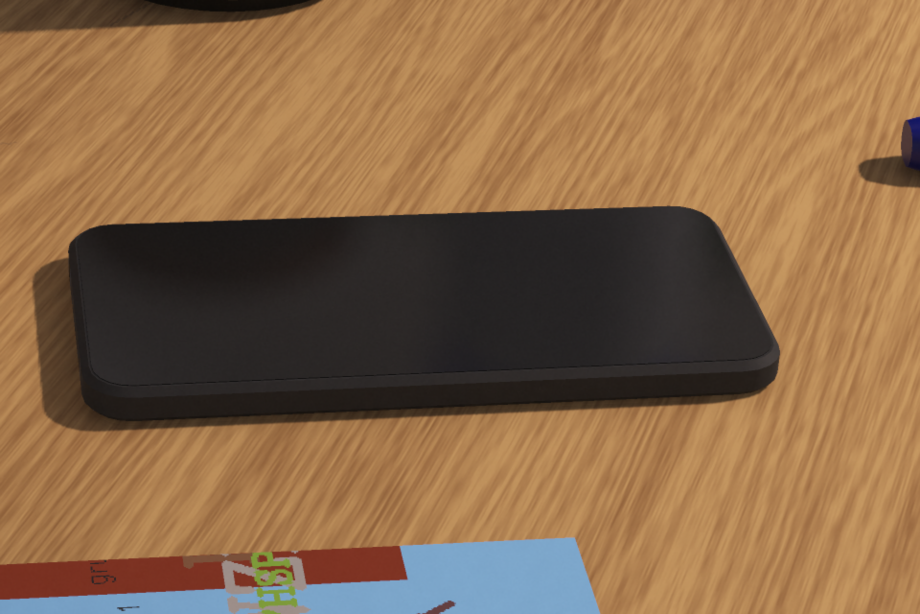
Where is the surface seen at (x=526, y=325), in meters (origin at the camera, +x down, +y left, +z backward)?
(0.004, -0.014, -0.600)

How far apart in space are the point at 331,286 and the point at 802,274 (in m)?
0.109

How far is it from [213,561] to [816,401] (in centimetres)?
14.9

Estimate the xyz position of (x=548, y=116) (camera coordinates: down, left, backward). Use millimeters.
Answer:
(-46, -22, -703)

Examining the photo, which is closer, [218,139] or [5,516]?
[5,516]

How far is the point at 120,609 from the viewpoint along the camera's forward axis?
495 mm

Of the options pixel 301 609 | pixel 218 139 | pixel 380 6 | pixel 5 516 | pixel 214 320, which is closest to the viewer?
pixel 301 609

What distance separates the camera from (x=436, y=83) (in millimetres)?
716

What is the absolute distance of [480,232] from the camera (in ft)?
2.080

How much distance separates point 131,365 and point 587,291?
0.331 feet

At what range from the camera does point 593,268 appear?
62.3 cm

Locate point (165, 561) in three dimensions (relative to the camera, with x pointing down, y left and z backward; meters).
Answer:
(0.045, 0.052, -0.508)

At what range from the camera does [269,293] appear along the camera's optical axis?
1.989 feet

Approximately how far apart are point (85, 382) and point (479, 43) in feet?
0.652

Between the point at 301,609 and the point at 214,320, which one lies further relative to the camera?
the point at 214,320

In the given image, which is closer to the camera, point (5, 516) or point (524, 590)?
point (524, 590)

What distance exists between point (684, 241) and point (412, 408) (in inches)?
3.37

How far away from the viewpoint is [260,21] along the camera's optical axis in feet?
2.432

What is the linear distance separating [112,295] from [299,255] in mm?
43

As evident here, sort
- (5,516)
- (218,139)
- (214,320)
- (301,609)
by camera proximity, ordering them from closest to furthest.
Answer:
1. (301,609)
2. (5,516)
3. (214,320)
4. (218,139)

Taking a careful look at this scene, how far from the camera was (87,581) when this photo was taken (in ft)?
1.646

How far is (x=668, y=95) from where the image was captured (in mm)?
717

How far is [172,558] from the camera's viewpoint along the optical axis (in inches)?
20.04
